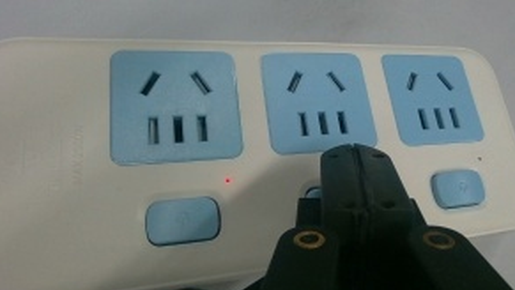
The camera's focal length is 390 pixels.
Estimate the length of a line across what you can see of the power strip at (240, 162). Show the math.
Real size ~ 6.9 cm
Edges: (240, 43), (240, 276)
Apparent size = 276 - 43 = 233 px
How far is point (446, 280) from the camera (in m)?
0.06
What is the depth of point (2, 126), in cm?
9.4
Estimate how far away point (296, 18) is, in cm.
16.8
